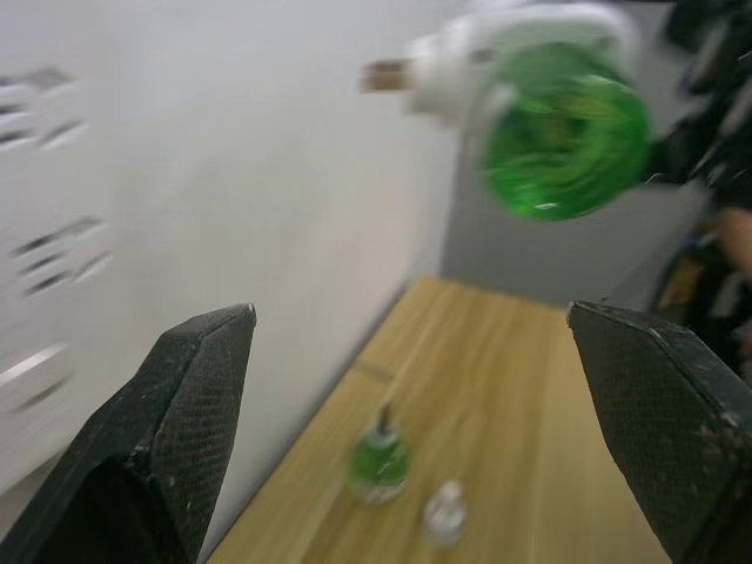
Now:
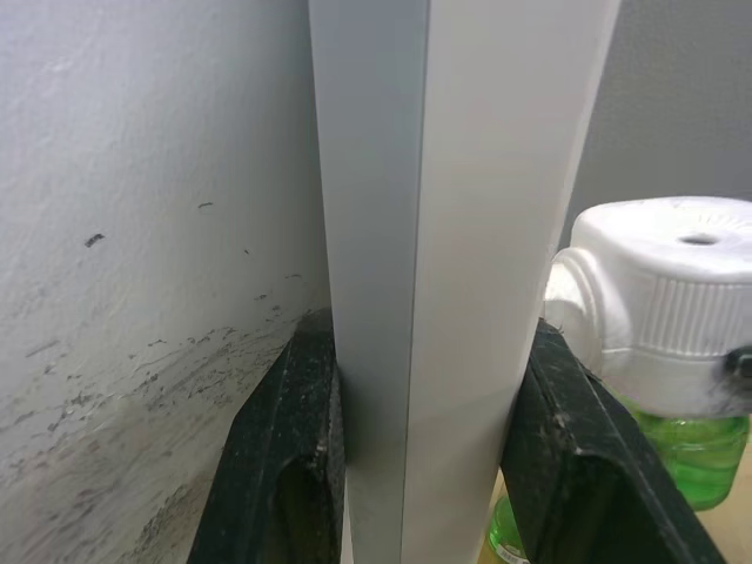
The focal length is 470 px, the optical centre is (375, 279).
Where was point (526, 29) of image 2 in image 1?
out of view
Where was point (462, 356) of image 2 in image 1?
out of view
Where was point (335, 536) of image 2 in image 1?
on the gripper
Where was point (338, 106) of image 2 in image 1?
out of view
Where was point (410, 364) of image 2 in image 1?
out of view
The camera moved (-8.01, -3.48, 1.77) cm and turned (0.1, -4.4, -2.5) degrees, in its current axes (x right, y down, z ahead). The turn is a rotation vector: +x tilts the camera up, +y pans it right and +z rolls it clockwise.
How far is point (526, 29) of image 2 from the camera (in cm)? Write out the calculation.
Match in image 1: out of view, so can't triangulate
Depth: about 4.8 cm
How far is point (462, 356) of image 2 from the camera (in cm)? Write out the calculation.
Match in image 1: out of view, so can't triangulate
Depth: about 6.3 cm
